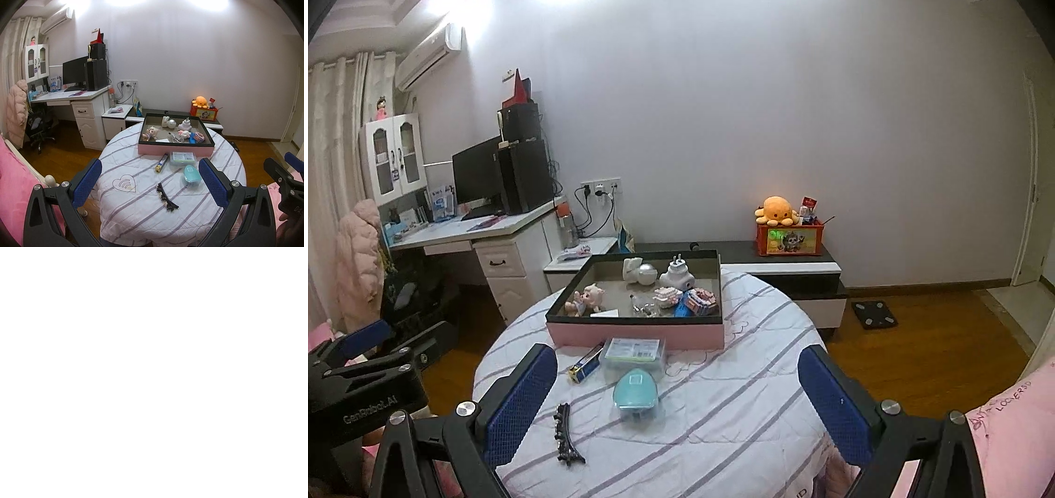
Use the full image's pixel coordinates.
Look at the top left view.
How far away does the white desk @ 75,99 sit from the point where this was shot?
Approx. 106.8 centimetres.
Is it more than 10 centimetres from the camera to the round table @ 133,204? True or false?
True.
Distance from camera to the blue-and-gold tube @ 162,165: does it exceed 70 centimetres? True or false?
False.
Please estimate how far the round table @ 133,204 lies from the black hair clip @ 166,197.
Approx. 8.6 centimetres.
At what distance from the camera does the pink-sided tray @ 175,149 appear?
Approx. 39.0 centimetres.
